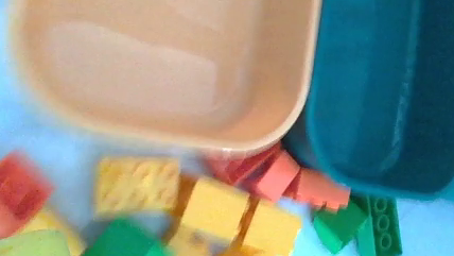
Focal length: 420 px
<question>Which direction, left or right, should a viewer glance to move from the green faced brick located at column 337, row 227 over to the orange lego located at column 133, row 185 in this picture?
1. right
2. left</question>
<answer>2</answer>
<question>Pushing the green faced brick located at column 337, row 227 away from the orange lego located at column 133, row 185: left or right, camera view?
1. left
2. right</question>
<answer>2</answer>
